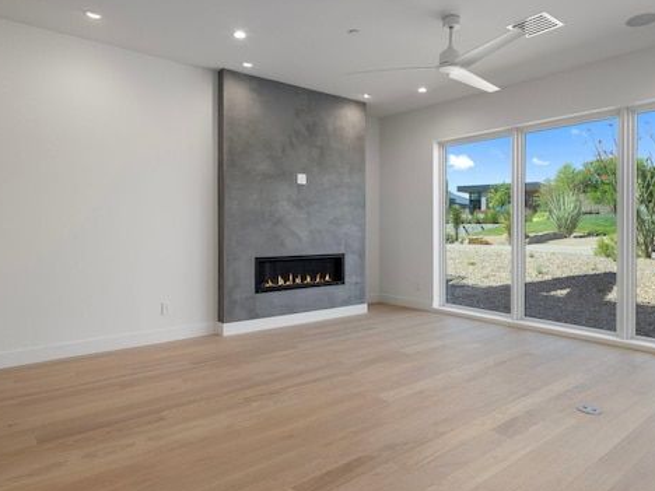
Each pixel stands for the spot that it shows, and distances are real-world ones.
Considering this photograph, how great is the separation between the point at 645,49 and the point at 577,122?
0.92 meters

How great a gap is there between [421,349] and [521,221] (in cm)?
217

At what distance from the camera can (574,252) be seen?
15.5ft

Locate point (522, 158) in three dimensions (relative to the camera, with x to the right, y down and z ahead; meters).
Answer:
(2.40, -1.06, 5.15)

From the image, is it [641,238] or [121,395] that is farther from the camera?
[641,238]

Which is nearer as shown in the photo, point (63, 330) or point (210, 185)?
point (63, 330)

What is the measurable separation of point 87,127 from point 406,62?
3.14 meters

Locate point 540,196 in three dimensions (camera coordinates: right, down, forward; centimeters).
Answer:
(255, -58, 500)

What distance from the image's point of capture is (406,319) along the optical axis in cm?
556

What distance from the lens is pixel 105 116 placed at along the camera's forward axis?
4.30 metres

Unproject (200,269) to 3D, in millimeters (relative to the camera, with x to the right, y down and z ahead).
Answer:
(-1367, 256, 4910)

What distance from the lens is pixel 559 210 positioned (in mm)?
4836

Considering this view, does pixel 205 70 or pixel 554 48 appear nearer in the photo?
pixel 554 48

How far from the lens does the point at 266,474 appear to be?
7.08 ft

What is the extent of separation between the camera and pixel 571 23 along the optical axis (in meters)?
3.41

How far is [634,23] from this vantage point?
3363 mm

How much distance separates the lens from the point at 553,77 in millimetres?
4601

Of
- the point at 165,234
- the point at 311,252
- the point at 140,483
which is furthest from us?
the point at 311,252

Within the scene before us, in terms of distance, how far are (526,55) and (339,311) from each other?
3.68 metres

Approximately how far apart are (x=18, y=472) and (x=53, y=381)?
55.6 inches

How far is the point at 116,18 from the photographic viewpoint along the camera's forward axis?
3.70 metres

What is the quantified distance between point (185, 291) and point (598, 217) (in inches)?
178

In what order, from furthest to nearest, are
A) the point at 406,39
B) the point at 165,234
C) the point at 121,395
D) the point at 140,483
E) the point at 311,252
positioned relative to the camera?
1. the point at 311,252
2. the point at 165,234
3. the point at 406,39
4. the point at 121,395
5. the point at 140,483
